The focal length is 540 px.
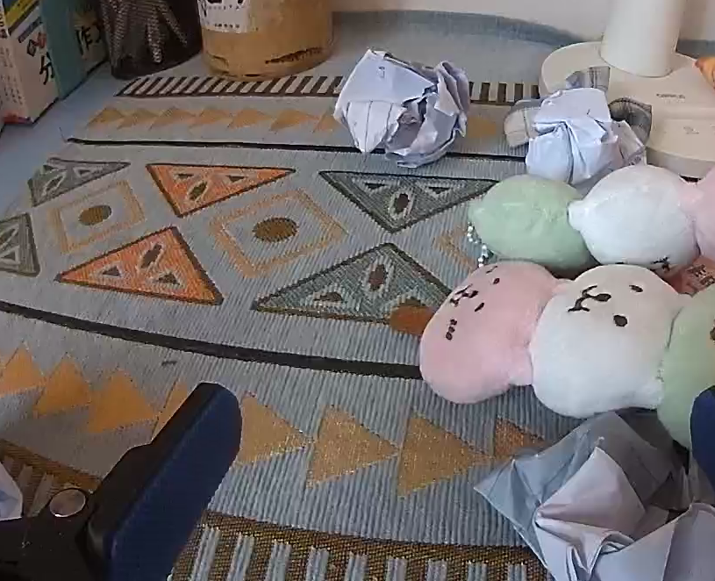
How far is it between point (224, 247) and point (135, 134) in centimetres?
13.3

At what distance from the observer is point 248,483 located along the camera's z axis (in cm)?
15.3

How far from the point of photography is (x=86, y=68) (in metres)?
0.379

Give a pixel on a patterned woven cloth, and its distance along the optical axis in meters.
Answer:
(293, 261), 0.217 meters

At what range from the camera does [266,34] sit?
314 mm

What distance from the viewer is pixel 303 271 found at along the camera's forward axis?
0.213m

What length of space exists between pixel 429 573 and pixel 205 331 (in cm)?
11.5

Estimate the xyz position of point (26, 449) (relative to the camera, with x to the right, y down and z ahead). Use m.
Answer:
(-0.121, 0.059, 0.162)

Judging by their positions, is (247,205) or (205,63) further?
(205,63)

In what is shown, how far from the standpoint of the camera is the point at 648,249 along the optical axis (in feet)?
0.451

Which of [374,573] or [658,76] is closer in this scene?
[374,573]

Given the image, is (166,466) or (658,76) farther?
(658,76)

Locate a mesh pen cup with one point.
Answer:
(144, 7)

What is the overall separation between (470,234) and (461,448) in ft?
0.318

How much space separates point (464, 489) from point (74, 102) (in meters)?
0.367

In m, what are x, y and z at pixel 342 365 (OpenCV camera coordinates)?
(-0.005, 0.025, 0.181)

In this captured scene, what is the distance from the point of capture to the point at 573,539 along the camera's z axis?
0.100 m

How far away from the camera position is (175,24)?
0.361 meters

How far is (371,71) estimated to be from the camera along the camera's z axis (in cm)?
24.0
